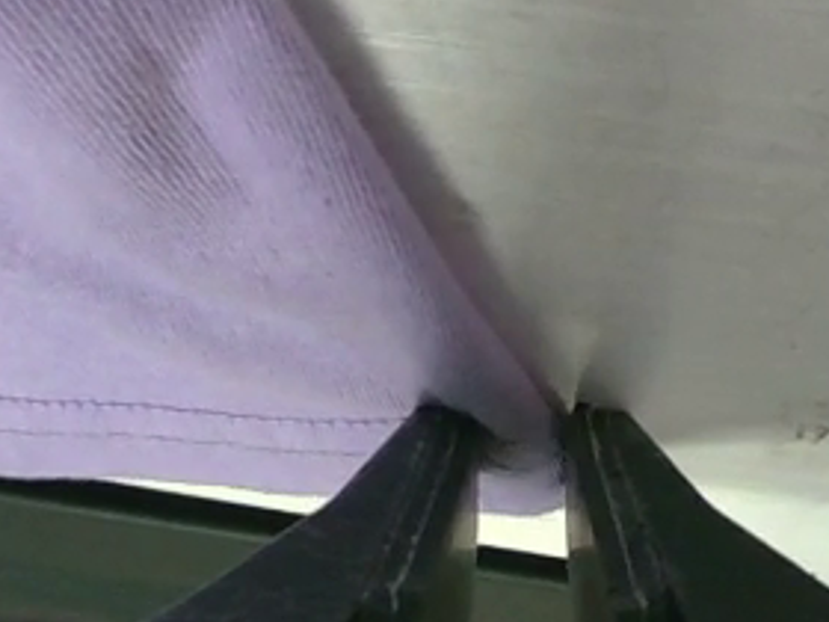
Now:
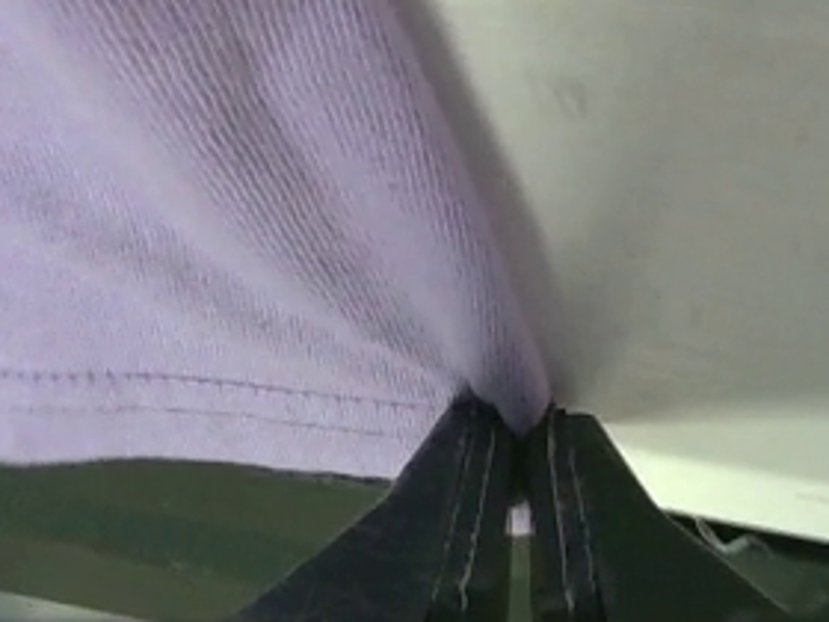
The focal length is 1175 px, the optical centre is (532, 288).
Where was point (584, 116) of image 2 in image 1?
[504, 121]
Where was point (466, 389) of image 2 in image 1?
[430, 398]
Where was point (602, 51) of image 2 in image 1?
[510, 53]
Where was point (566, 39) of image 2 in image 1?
[474, 42]
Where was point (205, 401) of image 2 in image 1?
[175, 433]
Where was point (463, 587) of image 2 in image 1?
on the gripper
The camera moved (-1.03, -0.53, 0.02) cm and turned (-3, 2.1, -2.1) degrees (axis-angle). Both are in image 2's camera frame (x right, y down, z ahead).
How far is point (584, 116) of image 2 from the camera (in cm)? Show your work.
In image 1: (504, 121)
Lens distortion: small
Without the rotation = (504, 121) rotated by (3, -2.1, 2.1) degrees = (468, 56)
Parallax in x = 468 − 584 = -116 px
Pixels from centre = 468 − 532 = -64 px
Depth = (focal length × move right − pixels from centre × move ahead) ÷ parallax = (1175 × (-1.03) − (-64) × 0.02) ÷ (-116) = (-1210.25 − (-1.28)) ÷ (-116) = -1208.97 ÷ (-116) = 10.4 cm
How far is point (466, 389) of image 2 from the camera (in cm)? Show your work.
In image 1: (430, 398)
Lens distortion: small
Without the rotation = (430, 398) rotated by (3, -2.1, 2.1) degrees = (384, 332)
Parallax in x = 384 − 466 = -82 px
Pixels from centre = 384 − 532 = -148 px
Depth = (focal length × move right − pixels from centre × move ahead) ÷ parallax = (1175 × (-1.03) − (-148) × 0.02) ÷ (-82) = (-1210.25 − (-2.96)) ÷ (-82) = -1207.29 ÷ (-82) = 14.7 cm
